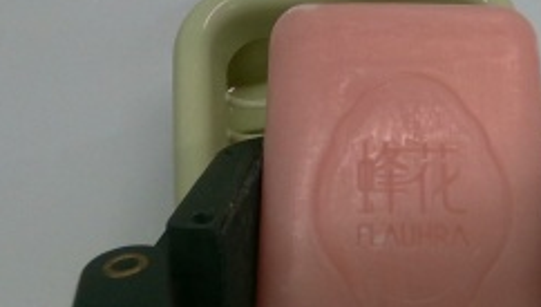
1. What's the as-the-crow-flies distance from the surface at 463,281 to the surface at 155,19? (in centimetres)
It comes to 12.7 cm.
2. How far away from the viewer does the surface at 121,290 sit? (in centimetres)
Maybe 6.5 cm.
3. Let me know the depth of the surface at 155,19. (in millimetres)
161 mm from the camera.
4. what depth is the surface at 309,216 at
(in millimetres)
Roughly 78 mm.
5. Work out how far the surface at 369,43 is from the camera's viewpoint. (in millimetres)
The camera is 83 mm from the surface at 369,43.
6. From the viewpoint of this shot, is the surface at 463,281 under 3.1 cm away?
no
